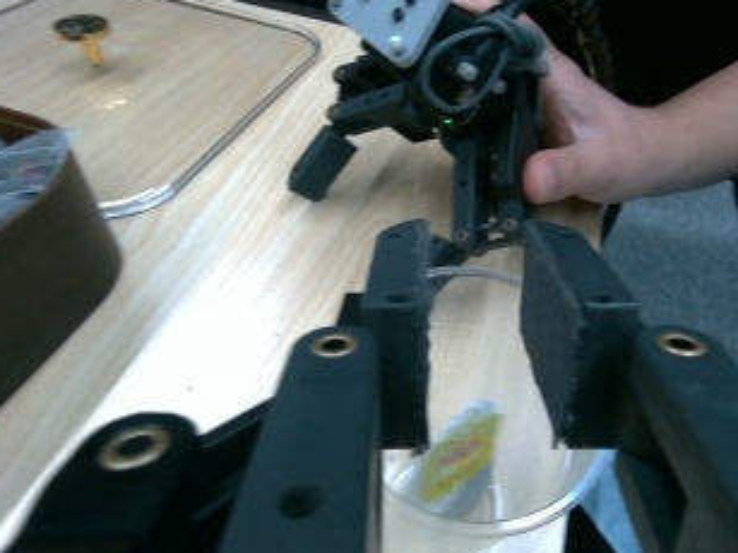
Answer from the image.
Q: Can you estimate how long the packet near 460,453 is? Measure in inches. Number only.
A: 2.0
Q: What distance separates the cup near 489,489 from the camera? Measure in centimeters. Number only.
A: 19.9
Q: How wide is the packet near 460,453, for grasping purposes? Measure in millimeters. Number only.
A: 27
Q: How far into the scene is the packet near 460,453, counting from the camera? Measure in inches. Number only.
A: 8.1
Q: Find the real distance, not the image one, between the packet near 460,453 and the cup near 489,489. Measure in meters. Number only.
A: 0.017
